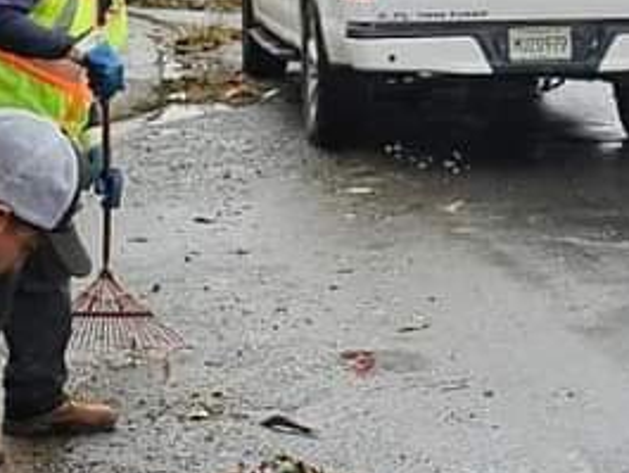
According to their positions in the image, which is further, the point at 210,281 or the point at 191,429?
the point at 210,281

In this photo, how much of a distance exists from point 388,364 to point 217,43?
411 inches

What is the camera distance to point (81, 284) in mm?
9805

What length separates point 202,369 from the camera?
8477 mm

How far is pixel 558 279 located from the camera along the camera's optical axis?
995 centimetres

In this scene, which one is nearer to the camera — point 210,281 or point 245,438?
point 245,438

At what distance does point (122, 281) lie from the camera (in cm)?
1000

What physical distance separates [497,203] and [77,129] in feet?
15.7

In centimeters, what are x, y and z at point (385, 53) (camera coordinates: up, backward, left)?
(94, -1239, -37)

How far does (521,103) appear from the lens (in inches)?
602

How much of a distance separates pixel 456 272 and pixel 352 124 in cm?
338

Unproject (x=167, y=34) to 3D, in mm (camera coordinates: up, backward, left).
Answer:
(1641, -19464, 1197)

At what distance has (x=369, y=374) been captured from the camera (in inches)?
332

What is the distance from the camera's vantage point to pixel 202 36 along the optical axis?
746 inches

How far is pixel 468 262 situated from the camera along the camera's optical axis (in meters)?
10.3

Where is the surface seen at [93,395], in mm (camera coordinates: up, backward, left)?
(-541, -8119, 751)

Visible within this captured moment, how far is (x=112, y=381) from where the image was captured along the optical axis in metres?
8.32

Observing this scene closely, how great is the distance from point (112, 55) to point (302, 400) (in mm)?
1561

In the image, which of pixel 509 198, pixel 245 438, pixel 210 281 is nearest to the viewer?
pixel 245 438

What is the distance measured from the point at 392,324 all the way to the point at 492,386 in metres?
1.00

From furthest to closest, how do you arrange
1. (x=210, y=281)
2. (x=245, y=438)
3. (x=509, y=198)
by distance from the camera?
(x=509, y=198), (x=210, y=281), (x=245, y=438)

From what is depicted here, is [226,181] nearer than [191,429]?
No

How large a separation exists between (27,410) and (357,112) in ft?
19.7
